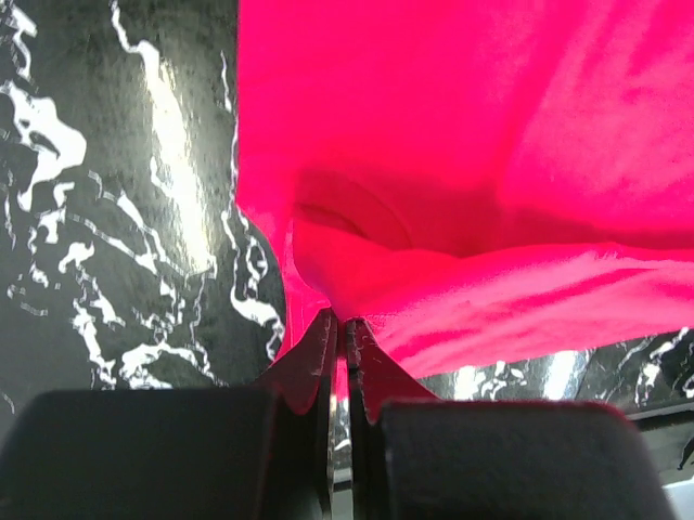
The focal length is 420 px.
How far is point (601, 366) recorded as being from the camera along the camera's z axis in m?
0.367

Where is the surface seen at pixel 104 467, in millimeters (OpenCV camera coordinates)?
(-18, 15, 30)

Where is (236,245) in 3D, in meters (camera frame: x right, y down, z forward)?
(-0.063, -0.011, 0.240)

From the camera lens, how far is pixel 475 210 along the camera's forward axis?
25.1 centimetres

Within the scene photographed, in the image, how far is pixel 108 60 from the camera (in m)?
0.182

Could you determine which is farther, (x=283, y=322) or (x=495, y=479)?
(x=283, y=322)

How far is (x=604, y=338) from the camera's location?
0.323 meters

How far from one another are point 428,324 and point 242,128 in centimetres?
15.9

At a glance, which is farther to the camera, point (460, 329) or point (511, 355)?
point (511, 355)

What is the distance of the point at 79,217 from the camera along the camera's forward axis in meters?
0.215

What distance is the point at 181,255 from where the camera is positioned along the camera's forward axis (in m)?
0.237

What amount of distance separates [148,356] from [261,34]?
203mm

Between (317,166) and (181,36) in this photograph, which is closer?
(181,36)

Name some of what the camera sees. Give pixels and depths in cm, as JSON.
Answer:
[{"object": "cloth", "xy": [466, 164], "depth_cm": 23.6}]

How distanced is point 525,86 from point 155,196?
20.1 cm

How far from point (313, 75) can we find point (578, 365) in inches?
12.65

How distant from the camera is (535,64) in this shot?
21.4 centimetres

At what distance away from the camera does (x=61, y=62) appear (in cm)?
18.0
